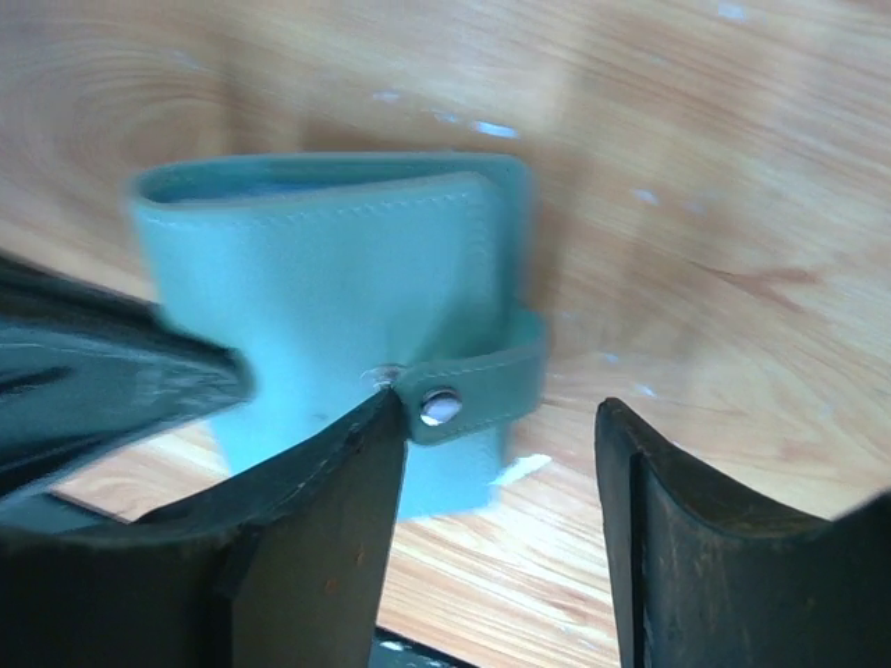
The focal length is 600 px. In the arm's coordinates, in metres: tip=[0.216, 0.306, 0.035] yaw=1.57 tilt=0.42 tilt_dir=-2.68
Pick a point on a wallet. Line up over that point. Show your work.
Wallet: pixel (334, 258)
Where the gripper would land: (499, 402)
Error right in the picture ≈ -0.032 m
Error up in the picture ≈ 0.040 m
Picture right, in the arm's axes = (cos(yaw), sin(yaw)) = (cos(1.57), sin(1.57)) = (0.001, 1.000)
Picture up, in the arm's axes = (-sin(yaw), cos(yaw)) = (-1.000, 0.001)
Move = error right × picture right + error up × picture up = -0.032 × (0.001, 1.000) + 0.040 × (-1.000, 0.001) = (-0.040, -0.032) m
Target = tip + move = (0.216, 0.306) + (-0.040, -0.032) = (0.176, 0.274) m
Distance to move = √((-0.040)² + (-0.032)²) = 0.051 m
Lined up before the move (within 0.02 m)? 0.051 ≥ 0.02, so no
